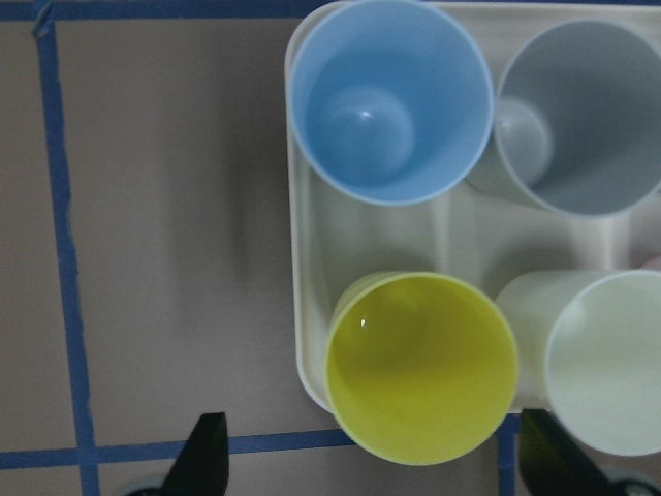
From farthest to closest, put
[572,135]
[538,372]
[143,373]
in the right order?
[143,373] → [572,135] → [538,372]

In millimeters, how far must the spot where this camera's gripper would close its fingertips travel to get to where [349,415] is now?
36

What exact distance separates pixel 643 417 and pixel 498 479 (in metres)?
0.107

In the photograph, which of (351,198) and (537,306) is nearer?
(537,306)

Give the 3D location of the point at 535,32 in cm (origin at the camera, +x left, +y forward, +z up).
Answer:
(-10.6, 25.0, 11.4)

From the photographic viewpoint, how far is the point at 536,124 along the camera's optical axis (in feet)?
0.801

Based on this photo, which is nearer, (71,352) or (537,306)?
(537,306)

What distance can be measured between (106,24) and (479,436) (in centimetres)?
25.8

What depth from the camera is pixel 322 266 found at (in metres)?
0.253

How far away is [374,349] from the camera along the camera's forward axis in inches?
10.02

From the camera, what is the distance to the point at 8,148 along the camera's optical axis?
0.238 m

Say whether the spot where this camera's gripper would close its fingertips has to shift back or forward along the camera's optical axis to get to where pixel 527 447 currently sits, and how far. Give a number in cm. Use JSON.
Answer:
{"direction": "back", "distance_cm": 2.0}

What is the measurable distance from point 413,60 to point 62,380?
23.6 centimetres

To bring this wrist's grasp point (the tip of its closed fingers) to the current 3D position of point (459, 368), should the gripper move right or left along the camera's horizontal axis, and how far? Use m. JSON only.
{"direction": "right", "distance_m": 0.045}

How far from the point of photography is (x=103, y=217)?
244 millimetres

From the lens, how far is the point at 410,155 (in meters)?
0.242

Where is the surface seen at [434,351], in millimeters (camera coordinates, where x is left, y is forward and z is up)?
(-50, 238, -51)

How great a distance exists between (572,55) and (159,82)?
193 mm

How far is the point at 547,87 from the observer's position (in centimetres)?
22.4

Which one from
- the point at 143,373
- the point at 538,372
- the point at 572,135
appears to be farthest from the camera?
the point at 143,373

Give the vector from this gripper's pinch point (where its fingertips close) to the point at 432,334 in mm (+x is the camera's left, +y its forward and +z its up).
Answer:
(-38, 83, 15)

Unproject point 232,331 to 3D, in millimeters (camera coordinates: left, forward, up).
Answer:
(53, 254, -43)

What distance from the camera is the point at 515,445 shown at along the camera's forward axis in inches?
10.78

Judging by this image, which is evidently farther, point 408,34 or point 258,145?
point 258,145

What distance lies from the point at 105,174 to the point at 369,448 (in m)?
0.182

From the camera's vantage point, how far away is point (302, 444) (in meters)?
0.261

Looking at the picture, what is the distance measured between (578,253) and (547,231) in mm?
22
